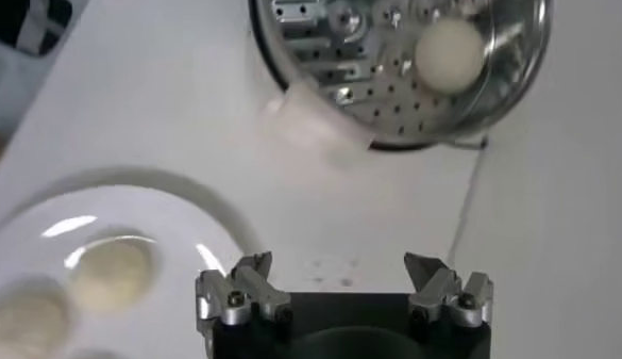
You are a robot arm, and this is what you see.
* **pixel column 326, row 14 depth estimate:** 35.9 cm
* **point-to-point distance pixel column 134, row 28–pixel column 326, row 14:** 25.6 cm
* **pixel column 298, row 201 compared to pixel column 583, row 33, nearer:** pixel column 298, row 201
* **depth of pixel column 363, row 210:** 51.1 cm
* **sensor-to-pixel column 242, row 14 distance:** 48.5 cm
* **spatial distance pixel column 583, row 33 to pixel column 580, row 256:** 41.1 cm
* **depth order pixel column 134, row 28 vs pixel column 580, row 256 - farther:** pixel column 580, row 256
